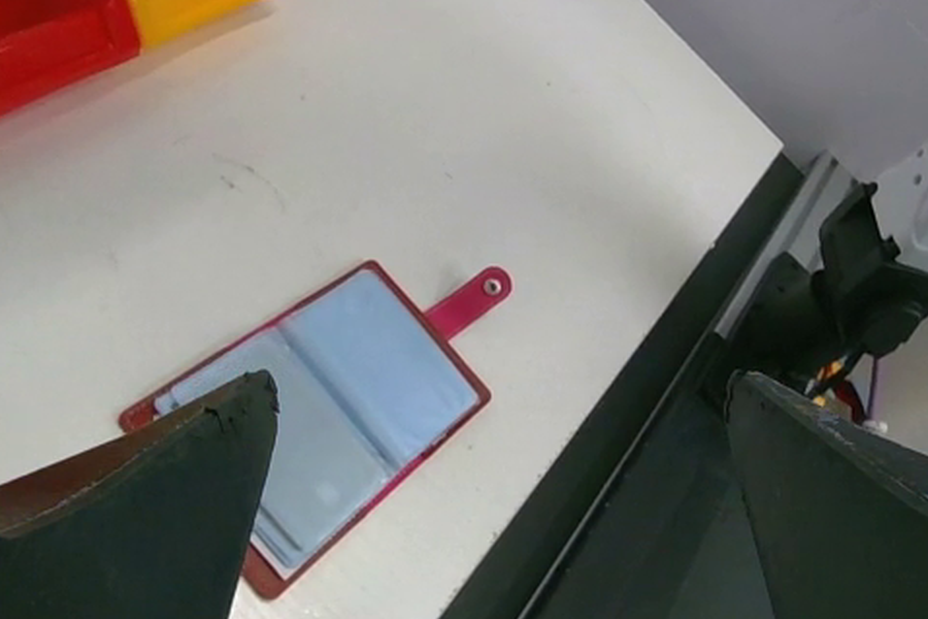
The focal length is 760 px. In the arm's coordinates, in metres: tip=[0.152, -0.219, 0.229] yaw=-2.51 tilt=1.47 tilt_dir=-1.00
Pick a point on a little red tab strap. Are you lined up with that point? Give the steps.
Little red tab strap: pixel (488, 288)
Going straight down, the gripper lands at: (233, 596)
Error right in the picture ≈ 0.107 m
Error up in the picture ≈ 0.177 m
Picture right, in the arm's axes = (cos(yaw), sin(yaw)) = (cos(-2.51), sin(-2.51)) = (-0.807, -0.590)
Picture up, in the arm's axes = (-sin(yaw), cos(yaw)) = (0.590, -0.807)
Move = error right × picture right + error up × picture up = 0.107 × (-0.807, -0.590) + 0.177 × (0.590, -0.807) = (0.018, -0.206) m
Goal = tip + move = (0.152, -0.219) + (0.018, -0.206) = (0.170, -0.425) m
Distance to move = √(0.018² + (-0.206)²) = 0.207 m
Lined up (within 0.02 m)? 0.207 ≥ 0.02, so no
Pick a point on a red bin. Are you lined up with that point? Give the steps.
Red bin: pixel (4, 6)
Going straight down, the gripper lands at: (233, 596)
Error right in the picture ≈ -0.167 m
Error up in the picture ≈ 0.270 m
Picture right, in the arm's axes = (cos(yaw), sin(yaw)) = (cos(-2.51), sin(-2.51)) = (-0.807, -0.590)
Picture up, in the arm's axes = (-sin(yaw), cos(yaw)) = (0.590, -0.807)
Move = error right × picture right + error up × picture up = -0.167 × (-0.807, -0.590) + 0.270 × (0.590, -0.807) = (0.294, -0.119) m
Goal = tip + move = (0.152, -0.219) + (0.294, -0.119) = (0.446, -0.338) m
Distance to move = √(0.294² + (-0.119)²) = 0.317 m
Lined up (within 0.02 m)? 0.317 ≥ 0.02, so no
